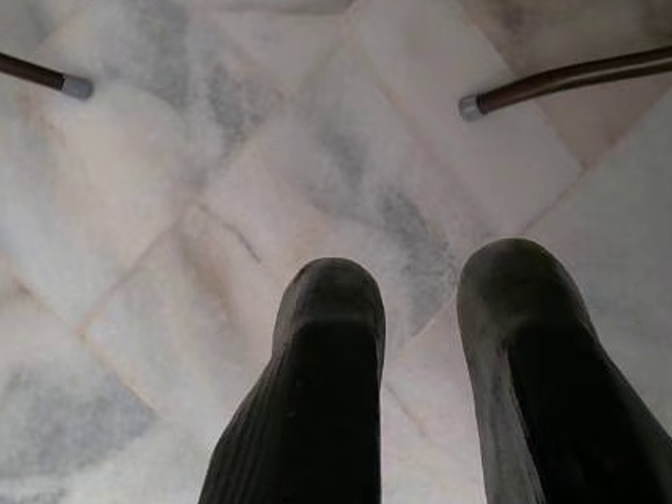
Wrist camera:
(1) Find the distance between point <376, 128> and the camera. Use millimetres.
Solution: 735 mm.
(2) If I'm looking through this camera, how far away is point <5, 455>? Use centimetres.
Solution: 79.4 cm.
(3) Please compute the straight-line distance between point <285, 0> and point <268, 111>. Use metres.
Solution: 0.129 m.
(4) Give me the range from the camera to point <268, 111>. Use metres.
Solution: 0.763 m.
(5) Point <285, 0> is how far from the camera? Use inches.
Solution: 30.3 in.
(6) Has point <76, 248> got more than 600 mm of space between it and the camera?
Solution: Yes.
